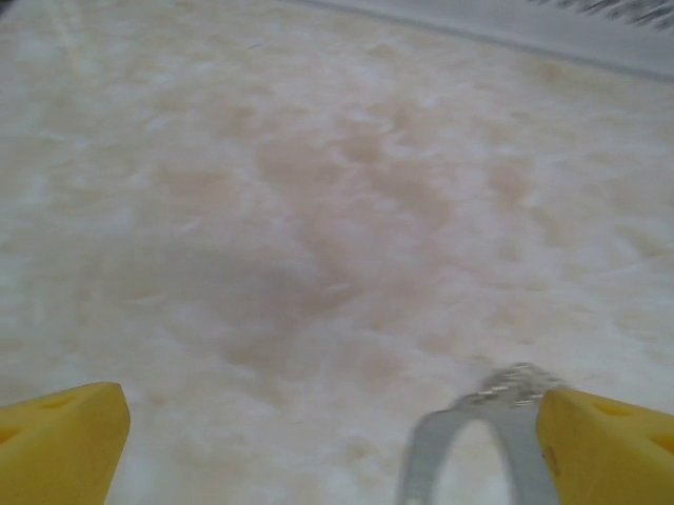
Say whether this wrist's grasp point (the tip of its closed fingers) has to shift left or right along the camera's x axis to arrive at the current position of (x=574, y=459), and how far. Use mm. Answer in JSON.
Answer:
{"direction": "right", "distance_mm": 48}

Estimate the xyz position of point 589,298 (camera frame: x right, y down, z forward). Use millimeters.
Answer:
(203, 33, 322)

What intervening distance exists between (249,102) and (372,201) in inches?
5.83

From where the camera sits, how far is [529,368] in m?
0.286

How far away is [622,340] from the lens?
0.308m

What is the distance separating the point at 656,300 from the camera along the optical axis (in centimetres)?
33.0

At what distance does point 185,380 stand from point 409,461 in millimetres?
144

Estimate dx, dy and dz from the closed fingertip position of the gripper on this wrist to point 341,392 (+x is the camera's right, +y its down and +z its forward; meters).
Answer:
(0.007, 0.052, 0.168)

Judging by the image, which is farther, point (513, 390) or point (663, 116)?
point (663, 116)

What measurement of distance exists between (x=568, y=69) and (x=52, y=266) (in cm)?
54.5

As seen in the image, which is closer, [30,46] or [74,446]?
[74,446]

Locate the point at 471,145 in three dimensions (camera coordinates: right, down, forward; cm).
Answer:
(13.2, -10.3, 38.6)

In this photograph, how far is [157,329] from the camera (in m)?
0.265

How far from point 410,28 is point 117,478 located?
19.46 inches

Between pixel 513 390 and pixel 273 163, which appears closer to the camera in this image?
pixel 513 390

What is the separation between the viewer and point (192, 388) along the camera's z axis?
250 mm

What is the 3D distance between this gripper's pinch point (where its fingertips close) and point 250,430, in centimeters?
17.2

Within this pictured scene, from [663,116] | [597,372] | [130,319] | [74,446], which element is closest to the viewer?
[74,446]

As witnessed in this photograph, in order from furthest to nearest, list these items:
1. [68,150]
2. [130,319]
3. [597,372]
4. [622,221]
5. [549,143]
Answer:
[549,143], [622,221], [68,150], [597,372], [130,319]

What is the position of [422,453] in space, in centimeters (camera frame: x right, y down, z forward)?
(5.6, 12.0, 25.0)

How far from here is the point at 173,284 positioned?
0.921 feet

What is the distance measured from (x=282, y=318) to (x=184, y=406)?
0.080 meters

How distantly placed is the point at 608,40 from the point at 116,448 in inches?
24.65

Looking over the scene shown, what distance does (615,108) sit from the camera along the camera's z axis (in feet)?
1.465

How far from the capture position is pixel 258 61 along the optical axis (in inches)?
15.86

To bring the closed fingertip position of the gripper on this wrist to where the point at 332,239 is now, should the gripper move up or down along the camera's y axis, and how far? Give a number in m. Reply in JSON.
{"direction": "up", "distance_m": 0.047}

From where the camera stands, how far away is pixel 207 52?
15.74 inches
